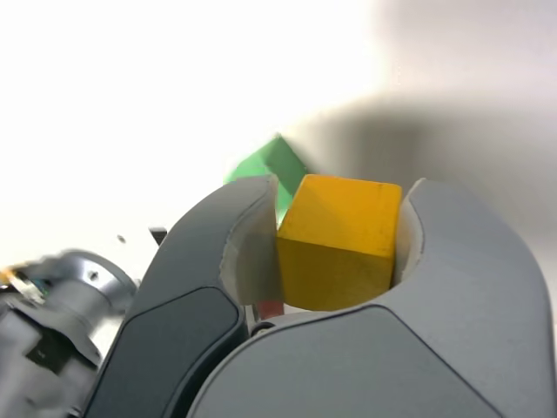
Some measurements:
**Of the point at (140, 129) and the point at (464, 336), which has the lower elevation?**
The point at (140, 129)

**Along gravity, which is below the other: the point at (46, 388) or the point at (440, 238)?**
The point at (46, 388)

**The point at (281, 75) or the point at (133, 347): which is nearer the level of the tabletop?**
The point at (281, 75)

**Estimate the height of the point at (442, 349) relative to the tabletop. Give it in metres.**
About 0.177 m

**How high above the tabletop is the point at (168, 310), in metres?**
About 0.174 m

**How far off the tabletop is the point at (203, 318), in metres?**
About 0.175 m

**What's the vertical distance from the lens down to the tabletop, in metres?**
About 0.212 m

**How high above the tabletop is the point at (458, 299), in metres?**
About 0.166 m

